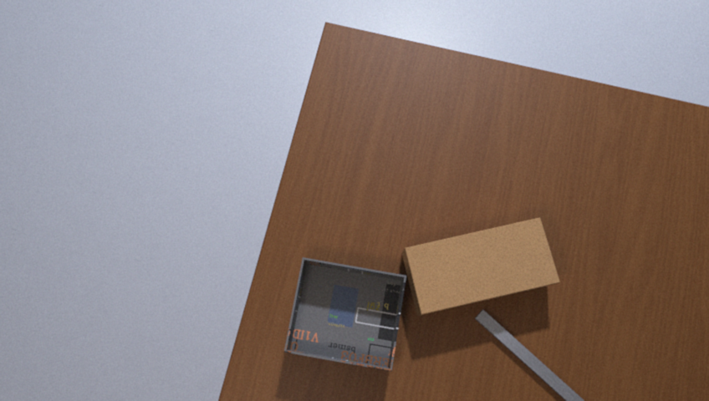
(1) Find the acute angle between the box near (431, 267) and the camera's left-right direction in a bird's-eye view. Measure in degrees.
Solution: 13
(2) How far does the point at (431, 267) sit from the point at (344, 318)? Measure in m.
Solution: 0.15
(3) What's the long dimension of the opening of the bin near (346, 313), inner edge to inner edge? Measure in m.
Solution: 0.15
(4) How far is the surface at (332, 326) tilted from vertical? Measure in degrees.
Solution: 90
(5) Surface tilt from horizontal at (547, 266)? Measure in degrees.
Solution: 0
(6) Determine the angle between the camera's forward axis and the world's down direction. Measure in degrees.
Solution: 13
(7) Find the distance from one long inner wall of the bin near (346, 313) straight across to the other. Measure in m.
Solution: 0.13
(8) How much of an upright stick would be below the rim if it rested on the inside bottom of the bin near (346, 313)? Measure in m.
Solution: 0.05
